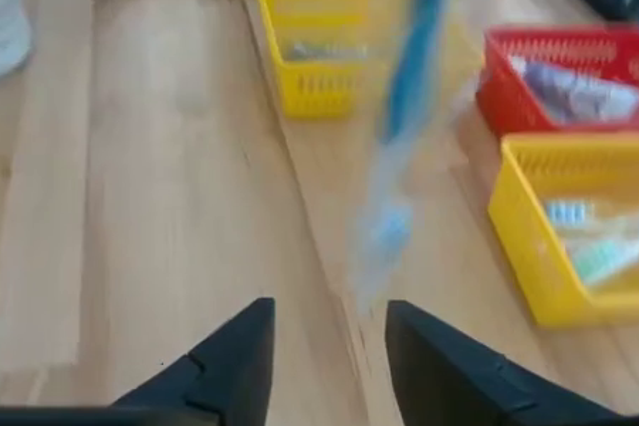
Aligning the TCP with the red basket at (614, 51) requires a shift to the right.
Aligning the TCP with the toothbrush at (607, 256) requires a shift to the right.
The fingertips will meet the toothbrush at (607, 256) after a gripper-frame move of 16.4 cm right, 4.5 cm down and 14.1 cm forward.
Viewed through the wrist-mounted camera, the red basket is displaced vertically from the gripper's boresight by 6.6 cm up.
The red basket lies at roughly 38.8 cm from the camera.
